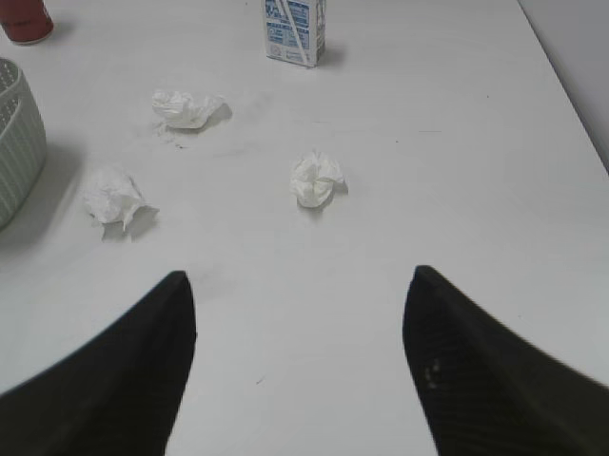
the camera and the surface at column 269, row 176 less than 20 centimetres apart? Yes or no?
no
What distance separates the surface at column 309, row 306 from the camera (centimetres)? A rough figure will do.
It's about 37 centimetres away.
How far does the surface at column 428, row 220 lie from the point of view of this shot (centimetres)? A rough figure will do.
It's about 42 centimetres away.
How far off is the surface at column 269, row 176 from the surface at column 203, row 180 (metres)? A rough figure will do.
About 0.06 metres apart.
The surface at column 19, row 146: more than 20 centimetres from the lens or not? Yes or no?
yes
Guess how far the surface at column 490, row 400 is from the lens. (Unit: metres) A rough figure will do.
It's roughly 0.07 metres from the lens.
